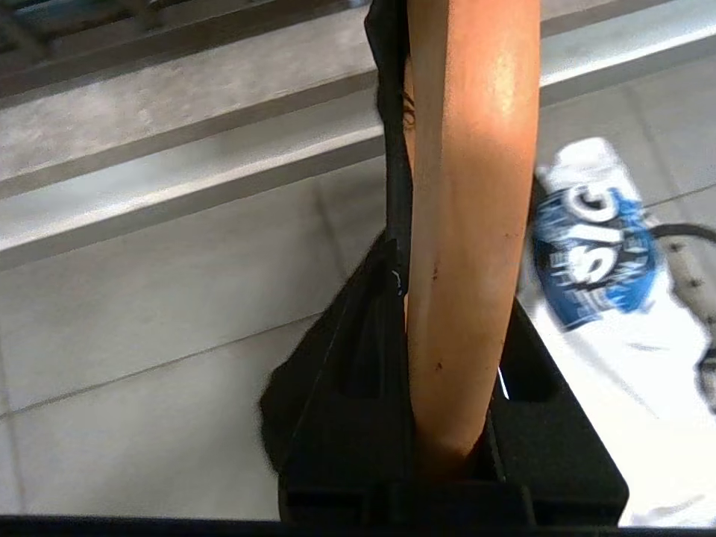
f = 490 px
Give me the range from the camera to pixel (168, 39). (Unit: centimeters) 61 centimeters
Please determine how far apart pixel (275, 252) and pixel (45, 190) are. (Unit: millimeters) 355 millimeters
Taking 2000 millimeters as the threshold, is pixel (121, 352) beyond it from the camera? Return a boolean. false
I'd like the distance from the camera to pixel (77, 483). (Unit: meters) 0.82 meters
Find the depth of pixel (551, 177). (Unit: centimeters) 49 centimeters
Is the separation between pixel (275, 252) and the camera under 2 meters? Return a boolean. true
